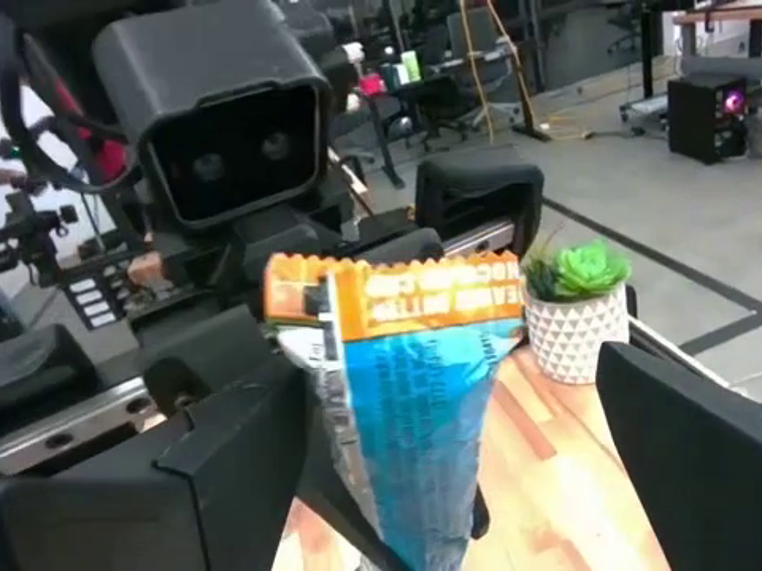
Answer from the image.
- The wrapper: left or right of the hand? Tell me briefly.
- Left.
- For a straight-on approach to the orange label at (415, 295), what lateral and vertical repositioning does the gripper need first? Report lengths in m. Answer in a sentence.
- Correction is 0.011 metres to the left and 0.027 metres up.
